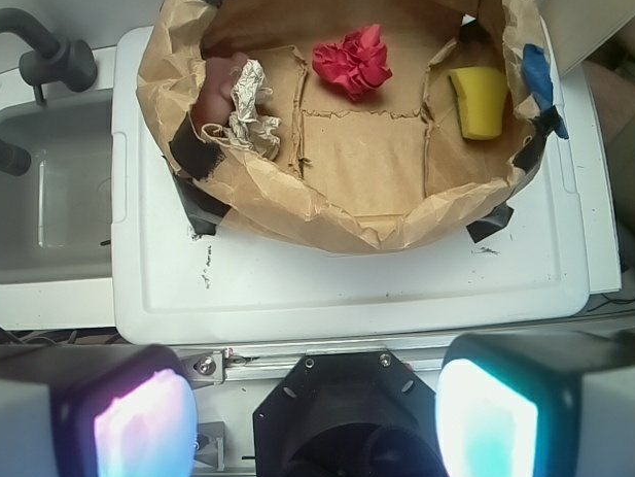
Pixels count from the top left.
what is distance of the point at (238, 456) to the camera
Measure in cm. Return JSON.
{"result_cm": 26.9}
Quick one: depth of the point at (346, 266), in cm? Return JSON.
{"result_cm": 28.4}
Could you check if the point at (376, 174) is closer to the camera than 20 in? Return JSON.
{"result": true}
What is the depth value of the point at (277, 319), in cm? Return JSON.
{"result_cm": 27.9}
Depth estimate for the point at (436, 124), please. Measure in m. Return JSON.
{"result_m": 0.294}
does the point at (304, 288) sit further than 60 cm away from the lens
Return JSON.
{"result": false}
